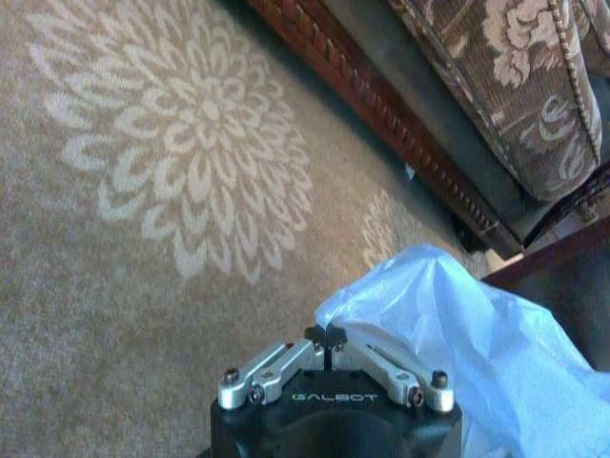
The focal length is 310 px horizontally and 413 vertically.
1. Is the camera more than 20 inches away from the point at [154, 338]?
no
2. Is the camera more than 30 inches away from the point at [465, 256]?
yes
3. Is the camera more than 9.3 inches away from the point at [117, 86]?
yes
